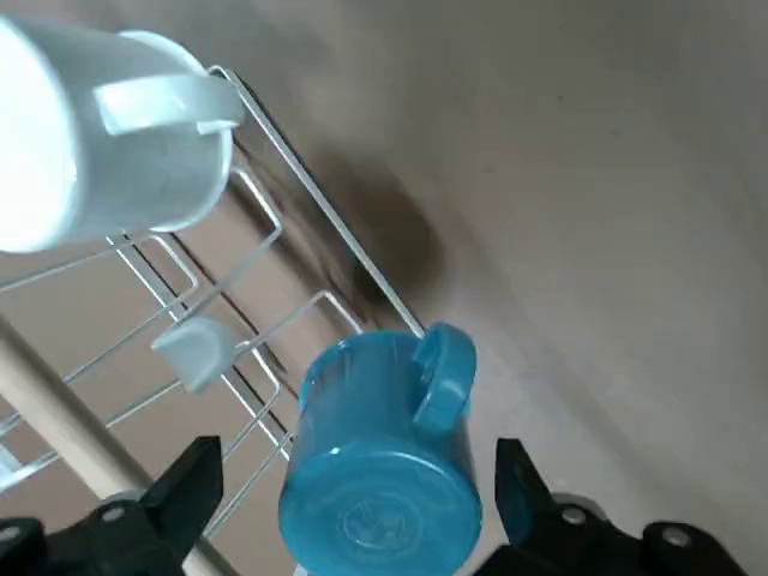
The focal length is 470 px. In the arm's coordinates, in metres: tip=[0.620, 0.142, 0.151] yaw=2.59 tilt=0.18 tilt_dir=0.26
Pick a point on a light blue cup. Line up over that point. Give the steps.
Light blue cup: at (384, 469)
Spot straight below the gripper: (361, 445)
Gap right in the picture ≈ 0.011 m
Gap up in the picture ≈ 0.003 m
Picture right, in the arm's axes = (cos(yaw), sin(yaw)) = (cos(2.59), sin(2.59)) = (-0.852, 0.524)
Picture up, in the arm's axes = (-sin(yaw), cos(yaw)) = (-0.524, -0.852)
Move = gap right × picture right + gap up × picture up = 0.011 × (-0.852, 0.524) + 0.003 × (-0.524, -0.852) = (-0.011, 0.003) m
New position = tip + move = (0.620, 0.142) + (-0.011, 0.003) = (0.609, 0.145) m
Distance to move = √((-0.011)² + 0.003²) = 0.011 m
Lined up already (within 0.02 m)? 0.011 < 0.02, so yes
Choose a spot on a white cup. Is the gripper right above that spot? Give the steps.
White cup: at (108, 133)
Spot straight below the gripper: (361, 445)
Gap right in the picture ≈ -0.066 m
Gap up in the picture ≈ 0.100 m
Picture right, in the arm's axes = (cos(yaw), sin(yaw)) = (cos(2.59), sin(2.59)) = (-0.852, 0.524)
Picture up, in the arm's axes = (-sin(yaw), cos(yaw)) = (-0.524, -0.852)
Move = gap right × picture right + gap up × picture up = -0.066 × (-0.852, 0.524) + 0.100 × (-0.524, -0.852) = (0.004, -0.120) m
New position = tip + move = (0.620, 0.142) + (0.004, -0.120) = (0.624, 0.022) m
Distance to move = √(0.004² + (-0.120)²) = 0.120 m
Lined up (within 0.02 m)? 0.120 ≥ 0.02, so no
